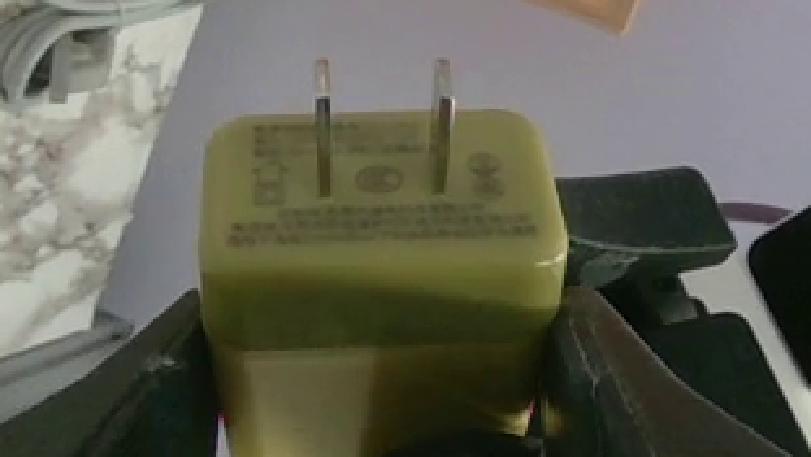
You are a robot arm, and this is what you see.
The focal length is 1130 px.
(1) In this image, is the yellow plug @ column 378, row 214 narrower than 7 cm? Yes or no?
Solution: yes
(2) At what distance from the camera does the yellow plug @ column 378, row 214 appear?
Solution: 12.3 cm
